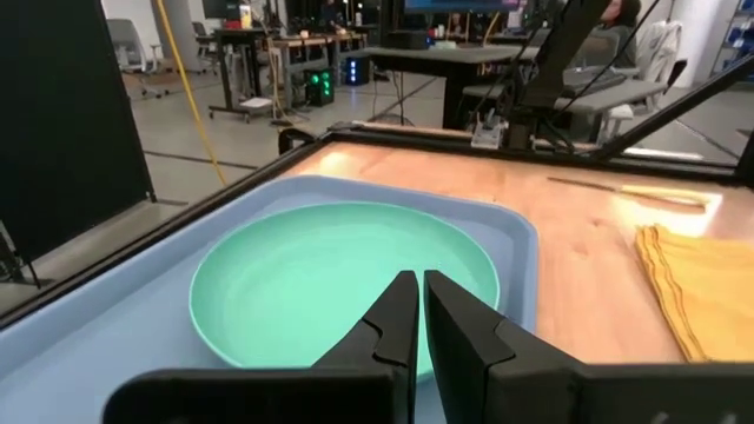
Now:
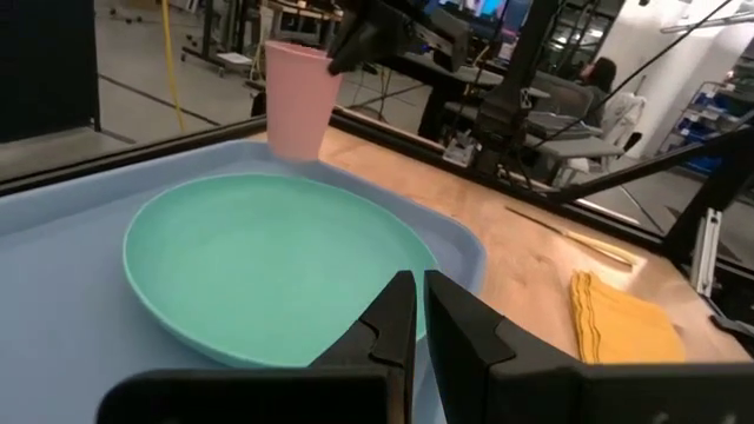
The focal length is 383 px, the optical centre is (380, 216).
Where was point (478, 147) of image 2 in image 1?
[506, 125]
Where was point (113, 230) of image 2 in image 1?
[180, 291]
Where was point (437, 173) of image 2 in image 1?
[470, 161]
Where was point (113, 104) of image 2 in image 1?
[161, 174]
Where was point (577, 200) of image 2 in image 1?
[626, 151]
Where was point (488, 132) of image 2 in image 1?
[511, 108]
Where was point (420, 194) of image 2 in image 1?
[456, 188]
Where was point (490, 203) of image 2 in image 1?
[531, 177]
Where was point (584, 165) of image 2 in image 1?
[628, 111]
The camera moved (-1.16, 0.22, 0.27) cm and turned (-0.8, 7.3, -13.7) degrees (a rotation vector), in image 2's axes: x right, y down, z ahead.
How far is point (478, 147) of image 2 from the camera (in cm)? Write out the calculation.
In image 1: (506, 125)
Lens distortion: small
Corrected for the turn = (506, 125) rotated by (0.8, -7.3, 13.7) degrees = (472, 148)
Parallax in x = 472 - 478 = -6 px, too small to triangulate
Depth ≈ 76.2 cm
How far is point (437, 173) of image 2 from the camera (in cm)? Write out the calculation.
In image 1: (470, 161)
Lens distortion: small
Corrected for the turn = (470, 161) rotated by (0.8, -7.3, 13.7) degrees = (431, 174)
Parallax in x = 431 - 437 = -6 px, too small to triangulate
Depth ≈ 76.2 cm
